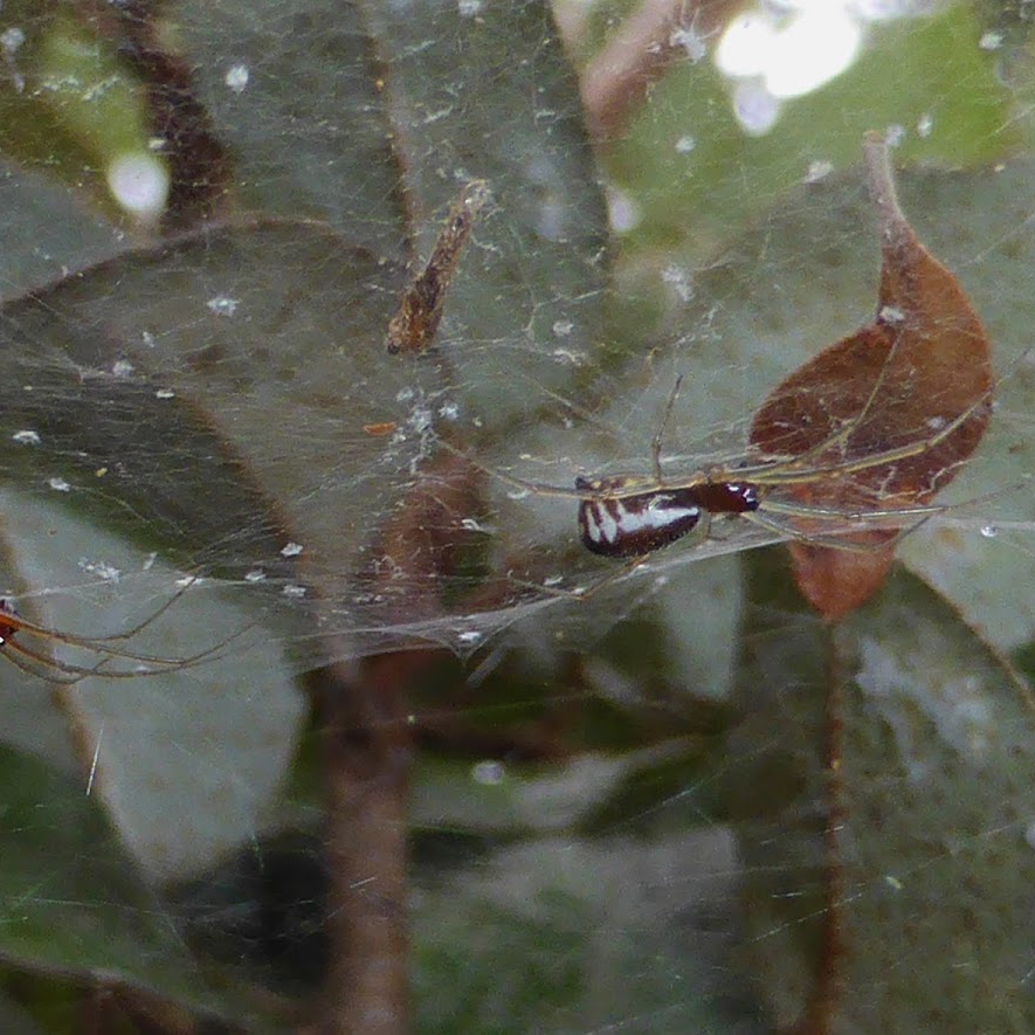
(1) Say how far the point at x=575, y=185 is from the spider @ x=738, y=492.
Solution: roughly 1 cm
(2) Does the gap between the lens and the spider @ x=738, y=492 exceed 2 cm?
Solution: yes
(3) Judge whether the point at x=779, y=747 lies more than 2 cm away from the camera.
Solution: yes
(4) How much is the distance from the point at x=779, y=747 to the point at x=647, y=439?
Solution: roughly 1 cm
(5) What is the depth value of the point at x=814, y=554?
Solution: roughly 4 cm
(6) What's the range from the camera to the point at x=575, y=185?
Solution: roughly 4 cm
